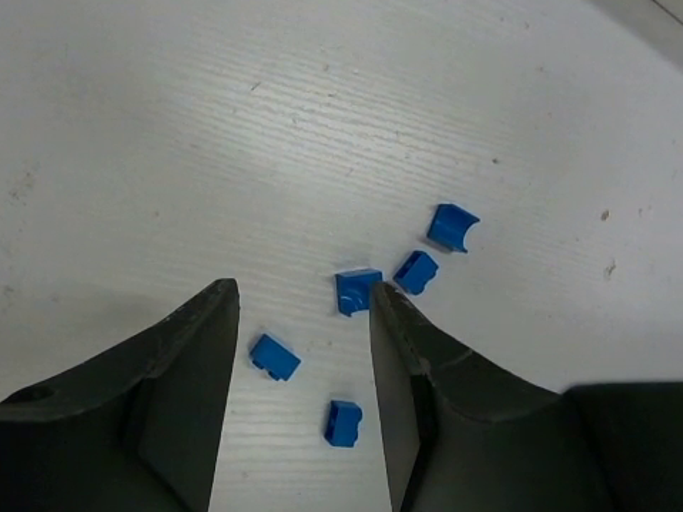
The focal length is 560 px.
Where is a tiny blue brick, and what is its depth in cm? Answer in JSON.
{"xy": [270, 357], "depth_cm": 20.5}
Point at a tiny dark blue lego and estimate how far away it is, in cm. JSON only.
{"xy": [451, 221], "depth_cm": 23.4}
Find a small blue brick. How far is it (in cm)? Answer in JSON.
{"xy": [352, 284], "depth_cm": 21.7}
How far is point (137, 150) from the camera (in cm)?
18.9
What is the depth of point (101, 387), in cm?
7.7
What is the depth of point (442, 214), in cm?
23.3
